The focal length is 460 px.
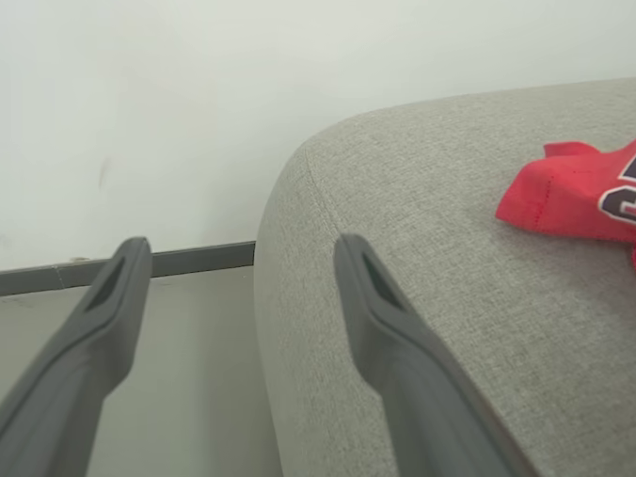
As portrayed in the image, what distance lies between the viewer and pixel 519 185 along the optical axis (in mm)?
226

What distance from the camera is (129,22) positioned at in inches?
19.41

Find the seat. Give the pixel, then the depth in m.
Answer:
[462, 321], 0.211 m

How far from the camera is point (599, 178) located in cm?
20.3

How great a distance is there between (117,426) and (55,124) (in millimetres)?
382

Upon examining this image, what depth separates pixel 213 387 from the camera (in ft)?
1.88

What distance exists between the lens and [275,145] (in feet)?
2.13

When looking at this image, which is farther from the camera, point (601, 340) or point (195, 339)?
point (195, 339)

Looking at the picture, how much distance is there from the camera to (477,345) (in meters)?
0.20

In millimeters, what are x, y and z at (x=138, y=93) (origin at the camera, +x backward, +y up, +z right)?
(-545, 181, -220)

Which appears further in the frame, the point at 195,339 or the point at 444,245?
the point at 195,339

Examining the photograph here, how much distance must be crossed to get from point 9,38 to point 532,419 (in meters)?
0.58

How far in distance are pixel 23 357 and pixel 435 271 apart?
0.59 m

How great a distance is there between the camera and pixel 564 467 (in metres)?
0.17

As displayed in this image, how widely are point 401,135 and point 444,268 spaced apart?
0.417 ft

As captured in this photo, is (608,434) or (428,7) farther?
(428,7)

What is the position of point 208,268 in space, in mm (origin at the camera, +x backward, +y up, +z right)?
(-734, -49, -176)

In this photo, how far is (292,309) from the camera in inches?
11.90
